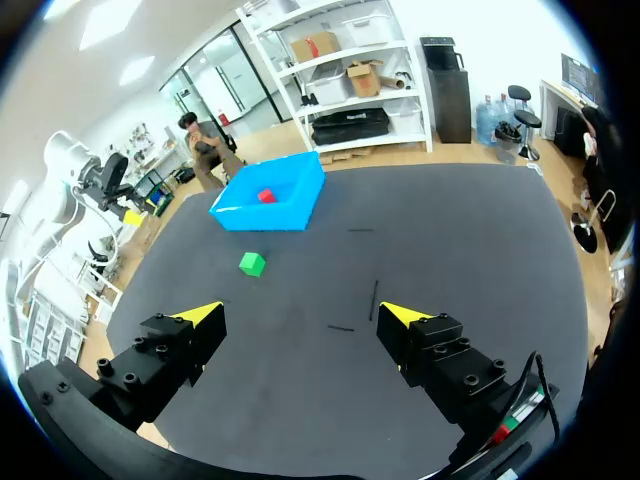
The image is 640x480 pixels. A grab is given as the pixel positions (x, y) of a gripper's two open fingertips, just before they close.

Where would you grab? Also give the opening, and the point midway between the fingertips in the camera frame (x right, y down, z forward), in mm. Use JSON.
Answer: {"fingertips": [[247, 282], [263, 252]], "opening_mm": 64, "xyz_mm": [-95, 61, 370]}

